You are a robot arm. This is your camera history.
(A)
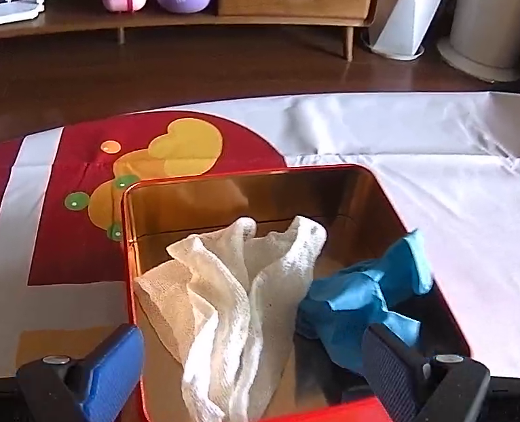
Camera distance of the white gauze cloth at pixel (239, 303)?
11.3 inches.

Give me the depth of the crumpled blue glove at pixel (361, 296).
10.7 inches.

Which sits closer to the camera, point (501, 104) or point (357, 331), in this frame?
Point (357, 331).

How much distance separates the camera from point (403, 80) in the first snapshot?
64.5 inches.

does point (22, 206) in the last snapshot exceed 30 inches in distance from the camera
Nope.

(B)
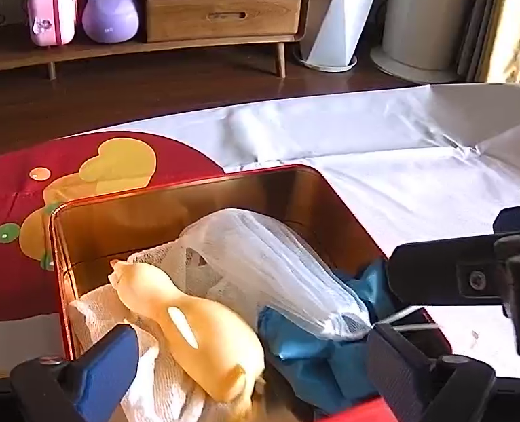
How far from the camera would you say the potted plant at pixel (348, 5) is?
62.5 inches.

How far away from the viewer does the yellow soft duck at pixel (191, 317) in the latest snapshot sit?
10.0 inches.

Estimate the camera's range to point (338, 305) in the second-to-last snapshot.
10.6 inches.

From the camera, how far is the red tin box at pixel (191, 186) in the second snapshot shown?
12.9 inches.

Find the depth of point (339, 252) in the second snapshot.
12.9 inches.

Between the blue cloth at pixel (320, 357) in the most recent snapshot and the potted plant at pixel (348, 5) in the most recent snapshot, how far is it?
61.2 inches.

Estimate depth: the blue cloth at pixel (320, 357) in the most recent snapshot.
10.3 inches.

